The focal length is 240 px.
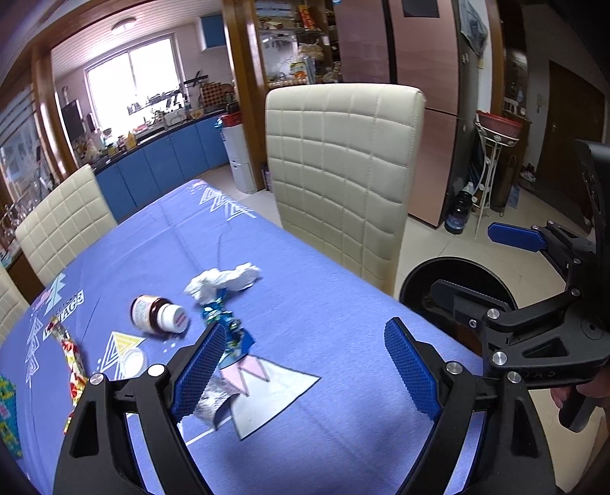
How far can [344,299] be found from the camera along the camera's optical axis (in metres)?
0.249

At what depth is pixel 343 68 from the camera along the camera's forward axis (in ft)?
3.959

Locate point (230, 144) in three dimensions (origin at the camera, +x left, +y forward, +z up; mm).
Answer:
(690, 1890, 1050)

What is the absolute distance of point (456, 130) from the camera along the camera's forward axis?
0.950m

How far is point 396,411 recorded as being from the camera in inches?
6.12

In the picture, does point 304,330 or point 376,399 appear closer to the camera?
point 376,399

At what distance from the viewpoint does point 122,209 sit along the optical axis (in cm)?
226.0

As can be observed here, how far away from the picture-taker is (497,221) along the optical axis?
144.4 centimetres

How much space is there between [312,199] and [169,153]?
9.109ft

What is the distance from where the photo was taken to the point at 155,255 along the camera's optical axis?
0.348 meters

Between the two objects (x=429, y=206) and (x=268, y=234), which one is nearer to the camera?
(x=268, y=234)

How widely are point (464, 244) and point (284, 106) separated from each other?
1.432 m

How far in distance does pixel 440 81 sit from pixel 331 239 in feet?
3.758

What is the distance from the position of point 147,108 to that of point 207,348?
3.606 m

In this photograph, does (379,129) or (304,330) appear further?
(379,129)

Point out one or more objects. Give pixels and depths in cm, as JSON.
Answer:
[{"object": "table", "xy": [343, 324], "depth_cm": 22.7}, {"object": "crinkly blue wrapper", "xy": [237, 340], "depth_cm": 19.9}, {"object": "small white lid", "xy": [134, 360], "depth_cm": 20.2}, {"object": "brown bottle", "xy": [153, 314], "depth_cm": 21.1}]

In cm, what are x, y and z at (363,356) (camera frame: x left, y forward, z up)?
(-5.4, 19.9, -9.0)

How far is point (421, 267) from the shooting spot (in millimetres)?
350
